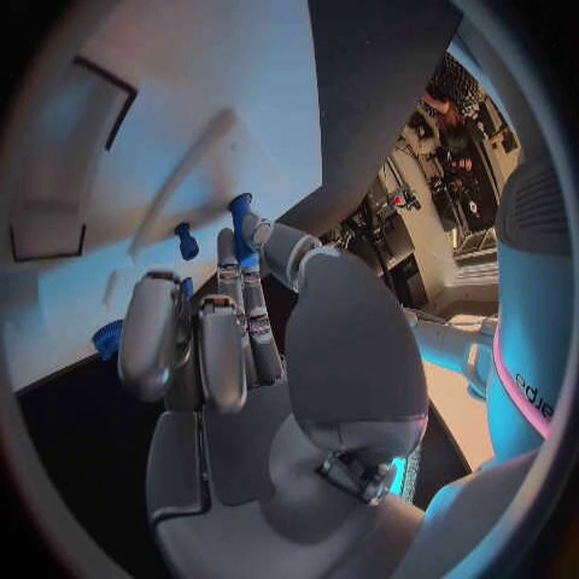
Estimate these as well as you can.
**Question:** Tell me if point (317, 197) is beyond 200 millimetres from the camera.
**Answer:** yes

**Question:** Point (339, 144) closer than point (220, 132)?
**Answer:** no

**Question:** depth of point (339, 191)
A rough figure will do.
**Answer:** ~280 millimetres

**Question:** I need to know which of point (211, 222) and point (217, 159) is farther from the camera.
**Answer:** point (211, 222)

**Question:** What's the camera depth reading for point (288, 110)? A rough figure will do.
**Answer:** ~79 millimetres

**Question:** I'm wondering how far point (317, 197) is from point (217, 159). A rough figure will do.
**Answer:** ~200 millimetres

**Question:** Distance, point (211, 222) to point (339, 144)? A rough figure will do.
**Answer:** ~146 millimetres

